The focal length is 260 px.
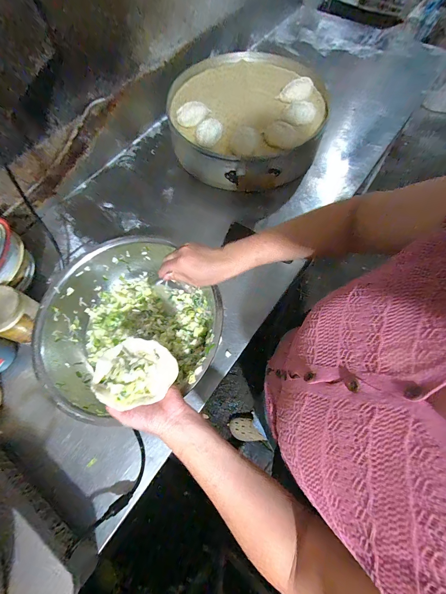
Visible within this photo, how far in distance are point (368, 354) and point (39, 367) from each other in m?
0.563

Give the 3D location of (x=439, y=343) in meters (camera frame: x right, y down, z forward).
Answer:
(0.166, 0.036, 0.201)

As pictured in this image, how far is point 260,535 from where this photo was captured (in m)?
0.328

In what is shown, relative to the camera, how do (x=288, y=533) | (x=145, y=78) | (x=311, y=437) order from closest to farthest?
(x=311, y=437) → (x=288, y=533) → (x=145, y=78)

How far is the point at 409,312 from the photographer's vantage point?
22.9 centimetres

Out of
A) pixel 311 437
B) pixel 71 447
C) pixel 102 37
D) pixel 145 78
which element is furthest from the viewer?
pixel 145 78

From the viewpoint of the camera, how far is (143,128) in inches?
35.50

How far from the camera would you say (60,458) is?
53.1 cm

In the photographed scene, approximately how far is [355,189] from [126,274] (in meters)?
0.741

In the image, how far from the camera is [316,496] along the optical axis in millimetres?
237

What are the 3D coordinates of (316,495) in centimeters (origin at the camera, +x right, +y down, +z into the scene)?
(8.5, 17.9, 23.6)

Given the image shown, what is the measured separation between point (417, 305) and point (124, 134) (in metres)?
0.977

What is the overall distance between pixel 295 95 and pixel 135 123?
20.59 inches

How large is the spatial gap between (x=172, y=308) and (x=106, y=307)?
16.1 centimetres

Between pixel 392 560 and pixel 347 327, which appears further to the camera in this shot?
pixel 347 327

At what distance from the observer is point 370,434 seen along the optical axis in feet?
0.702

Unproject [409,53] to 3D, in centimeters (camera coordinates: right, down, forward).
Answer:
(83.4, -108.9, 117.3)

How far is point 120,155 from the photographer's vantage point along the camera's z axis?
0.875 metres

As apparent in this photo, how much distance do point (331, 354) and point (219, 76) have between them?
3.387 feet

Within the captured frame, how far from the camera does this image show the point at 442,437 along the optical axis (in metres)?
0.178

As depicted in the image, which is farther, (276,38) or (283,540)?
(276,38)

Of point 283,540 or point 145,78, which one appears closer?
point 283,540

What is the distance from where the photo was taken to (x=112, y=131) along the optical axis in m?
0.831
